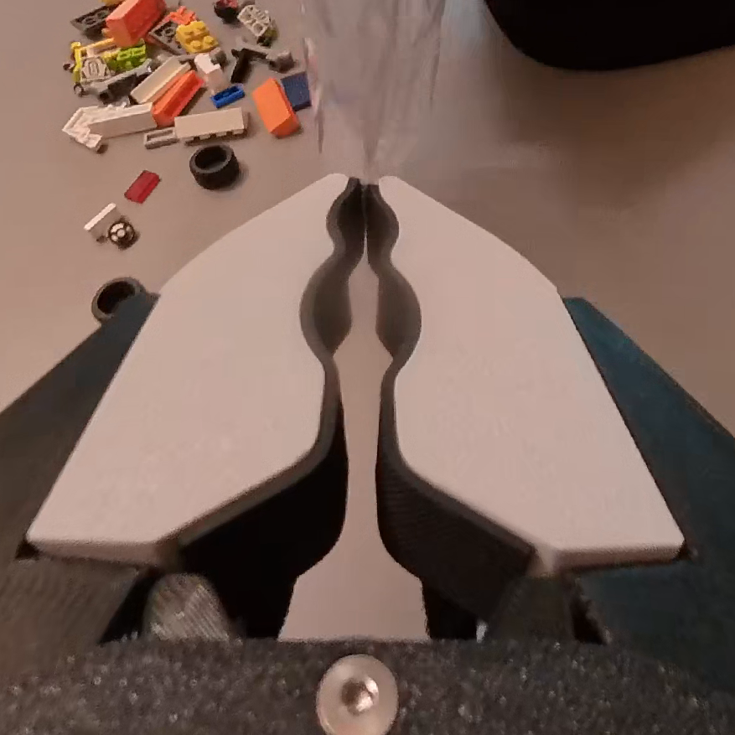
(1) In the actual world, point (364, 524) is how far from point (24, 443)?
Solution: Around 15.3 cm.
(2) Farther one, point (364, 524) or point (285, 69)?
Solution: Point (285, 69), I'd say.
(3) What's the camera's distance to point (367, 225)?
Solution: Around 11.8 cm.
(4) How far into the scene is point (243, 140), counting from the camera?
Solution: I'd say 30.4 cm.
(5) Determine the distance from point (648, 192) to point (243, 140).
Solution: It's about 18.1 cm.
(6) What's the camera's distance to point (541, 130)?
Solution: 28.2 cm from the camera.
